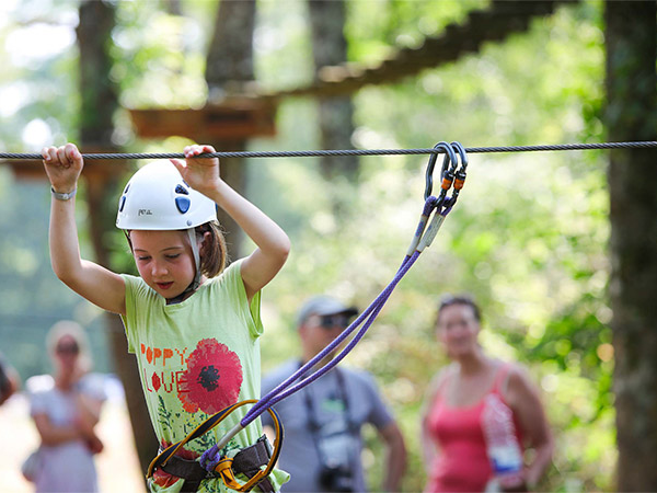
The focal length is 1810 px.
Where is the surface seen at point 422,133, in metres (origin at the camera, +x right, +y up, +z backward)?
(1.90, 2.30, -36.82)

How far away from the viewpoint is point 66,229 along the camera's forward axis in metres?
4.30

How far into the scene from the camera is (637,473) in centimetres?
916

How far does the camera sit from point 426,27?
31756mm

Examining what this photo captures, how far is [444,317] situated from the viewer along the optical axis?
27.5ft

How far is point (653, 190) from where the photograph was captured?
907 cm

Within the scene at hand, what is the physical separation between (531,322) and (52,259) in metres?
9.83

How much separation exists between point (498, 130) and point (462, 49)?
1854 centimetres

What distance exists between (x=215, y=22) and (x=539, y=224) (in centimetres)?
362

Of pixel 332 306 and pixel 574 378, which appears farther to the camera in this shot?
pixel 574 378

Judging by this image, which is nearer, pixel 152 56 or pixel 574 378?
pixel 574 378

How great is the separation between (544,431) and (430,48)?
521 cm

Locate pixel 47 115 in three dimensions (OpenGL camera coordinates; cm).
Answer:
(-303, 141, -1956)

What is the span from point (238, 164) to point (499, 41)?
3.56 meters

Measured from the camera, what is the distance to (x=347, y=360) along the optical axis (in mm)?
16839

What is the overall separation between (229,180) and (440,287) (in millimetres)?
3052

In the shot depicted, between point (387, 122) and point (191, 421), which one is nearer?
point (191, 421)

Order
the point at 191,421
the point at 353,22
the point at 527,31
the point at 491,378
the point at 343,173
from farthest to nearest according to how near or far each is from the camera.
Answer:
the point at 353,22
the point at 343,173
the point at 527,31
the point at 491,378
the point at 191,421

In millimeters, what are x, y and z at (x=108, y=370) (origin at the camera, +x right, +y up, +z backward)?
(-6797, -3848, -56056)

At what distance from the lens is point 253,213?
166 inches

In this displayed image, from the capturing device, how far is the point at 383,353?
1696 cm

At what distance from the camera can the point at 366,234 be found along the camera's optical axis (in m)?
19.2

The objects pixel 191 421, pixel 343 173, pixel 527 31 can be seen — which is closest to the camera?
pixel 191 421
